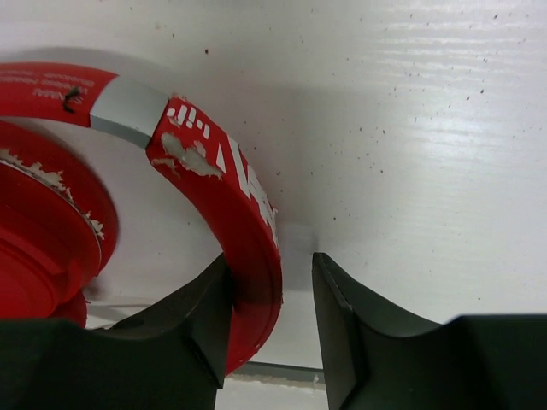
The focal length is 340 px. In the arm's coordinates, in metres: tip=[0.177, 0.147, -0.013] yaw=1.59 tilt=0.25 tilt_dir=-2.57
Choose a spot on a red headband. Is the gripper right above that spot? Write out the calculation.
Red headband: at (248, 231)
Where the gripper would land: (273, 257)
Error right in the picture ≈ -0.004 m
Error up in the picture ≈ 0.039 m
Picture right, in the arm's axes = (cos(yaw), sin(yaw)) = (cos(1.59), sin(1.59)) = (-0.019, 1.000)
Picture up, in the arm's axes = (-sin(yaw), cos(yaw)) = (-1.000, -0.019)
Move = error right × picture right + error up × picture up = -0.004 × (-0.019, 1.000) + 0.039 × (-1.000, -0.019) = (-0.039, -0.005) m
Goal = tip + move = (0.177, 0.147) + (-0.039, -0.005) = (0.138, 0.142) m
Length of the move = √((-0.039)² + (-0.005)²) = 0.039 m
Lined up (within 0.02 m)? 0.039 ≥ 0.02, so no
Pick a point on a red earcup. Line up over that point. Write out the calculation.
Red earcup: at (43, 248)
Where the gripper would land: (273, 257)
Error right in the picture ≈ -0.079 m
Error up in the picture ≈ 0.025 m
Picture right, in the arm's axes = (cos(yaw), sin(yaw)) = (cos(1.59), sin(1.59)) = (-0.019, 1.000)
Picture up, in the arm's axes = (-sin(yaw), cos(yaw)) = (-1.000, -0.019)
Move = error right × picture right + error up × picture up = -0.079 × (-0.019, 1.000) + 0.025 × (-1.000, -0.019) = (-0.023, -0.079) m
Goal = tip + move = (0.177, 0.147) + (-0.023, -0.079) = (0.154, 0.068) m
Length of the move = √((-0.023)² + (-0.079)²) = 0.082 m
Lined up to begin with (within 0.02 m)? 0.082 ≥ 0.02, so no
